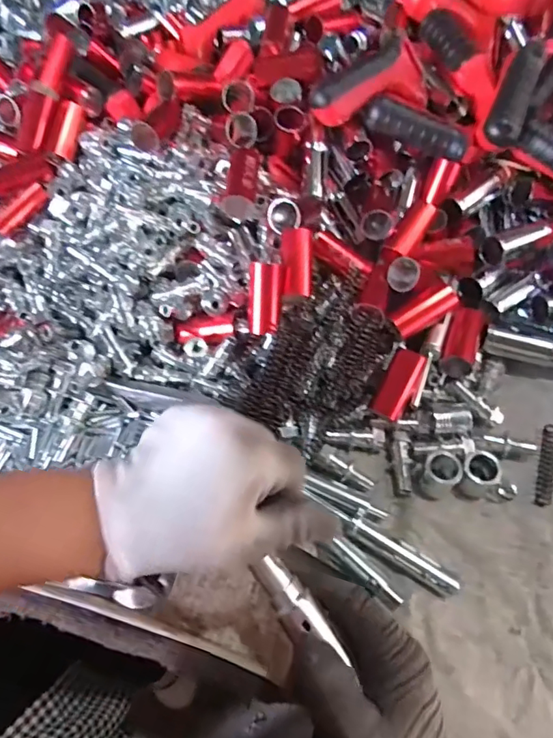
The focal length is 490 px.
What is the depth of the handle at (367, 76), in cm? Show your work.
Endpoints: (309, 95), (421, 68)
Real span ~ 11.4 cm
Span in pixels = sqrt((421 - 309)**2 + (95 - 68)**2) = 115 px
Depth = focal length * real span / span in pixels = 490 * 11.4 / 115 = 48.6 cm
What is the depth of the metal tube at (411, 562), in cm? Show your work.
Endpoints: (351, 525), (458, 592)
Real span ~ 9.7 cm
Span in pixels = sqrt((458 - 351)**2 + (592 - 525)**2) = 126 px
Depth = focal length * real span / span in pixels = 490 * 9.7 / 126 = 37.7 cm
